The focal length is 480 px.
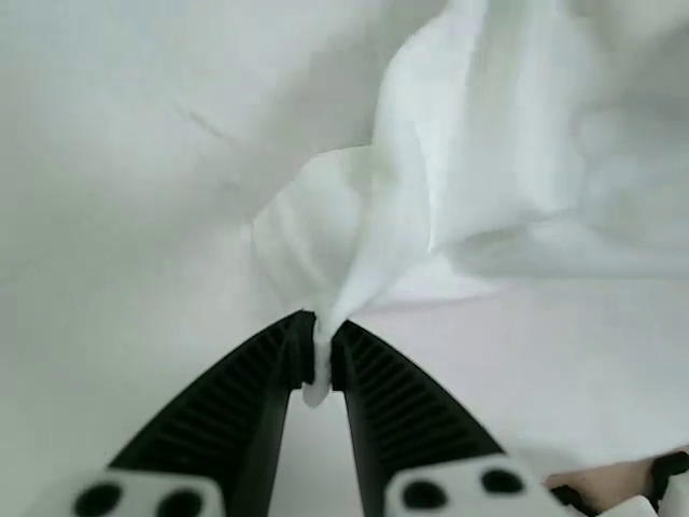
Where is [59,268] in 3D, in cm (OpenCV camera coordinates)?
(-13.4, 0.6, 23.0)

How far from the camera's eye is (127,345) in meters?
0.239

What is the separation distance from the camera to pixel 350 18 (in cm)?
18.3

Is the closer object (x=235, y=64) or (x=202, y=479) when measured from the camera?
(x=202, y=479)

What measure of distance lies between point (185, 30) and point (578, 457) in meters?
0.254

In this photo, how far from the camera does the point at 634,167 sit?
0.608 ft

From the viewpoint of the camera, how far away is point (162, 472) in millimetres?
80

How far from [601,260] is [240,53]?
0.542 feet

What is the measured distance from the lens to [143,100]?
0.201m

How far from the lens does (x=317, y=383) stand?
0.443 ft

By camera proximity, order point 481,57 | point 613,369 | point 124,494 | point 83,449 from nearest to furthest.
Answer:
point 124,494
point 481,57
point 613,369
point 83,449

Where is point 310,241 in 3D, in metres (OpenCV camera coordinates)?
(-0.014, -0.006, 0.198)

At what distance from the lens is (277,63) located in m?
0.190

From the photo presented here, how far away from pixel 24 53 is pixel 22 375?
15.8cm

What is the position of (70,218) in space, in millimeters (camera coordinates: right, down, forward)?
(-124, -17, 221)

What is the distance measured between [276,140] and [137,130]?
0.194ft

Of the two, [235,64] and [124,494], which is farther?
[235,64]

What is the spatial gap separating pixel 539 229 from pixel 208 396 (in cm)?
14.0

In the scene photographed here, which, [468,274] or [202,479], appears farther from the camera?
[468,274]

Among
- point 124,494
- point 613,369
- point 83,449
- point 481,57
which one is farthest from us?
point 83,449

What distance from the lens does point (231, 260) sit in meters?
0.219

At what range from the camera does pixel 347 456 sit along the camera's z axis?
245 millimetres

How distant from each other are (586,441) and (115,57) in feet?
0.869
